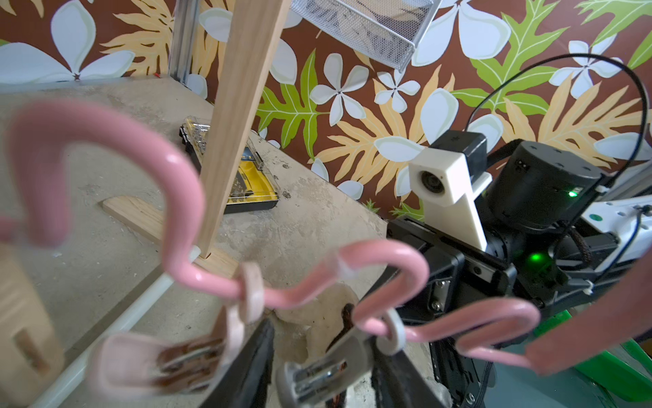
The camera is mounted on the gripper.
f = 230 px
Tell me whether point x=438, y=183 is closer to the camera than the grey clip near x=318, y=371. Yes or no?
No.
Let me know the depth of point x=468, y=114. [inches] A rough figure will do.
20 in.
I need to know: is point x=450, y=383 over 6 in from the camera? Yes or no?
Yes.
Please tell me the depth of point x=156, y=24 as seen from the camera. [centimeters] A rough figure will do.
49 cm.
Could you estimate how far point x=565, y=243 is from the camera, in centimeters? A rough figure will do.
20 cm.
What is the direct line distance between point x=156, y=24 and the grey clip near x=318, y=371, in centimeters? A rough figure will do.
68 cm.
